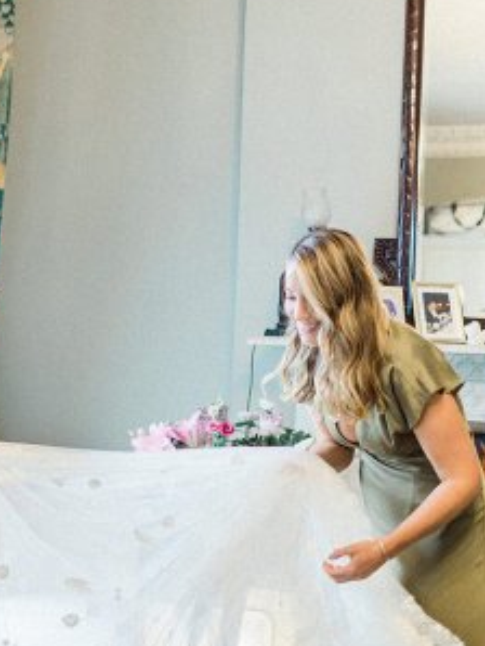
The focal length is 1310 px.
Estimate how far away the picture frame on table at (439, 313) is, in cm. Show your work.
Opposite edges: (439, 284), (439, 343)
Real size: about 20.0 cm
Apparent size = 343 - 284 = 59 px
Distance = focal length * real size / apparent size = 1310 * 20.0 / 59 = 444.1 cm
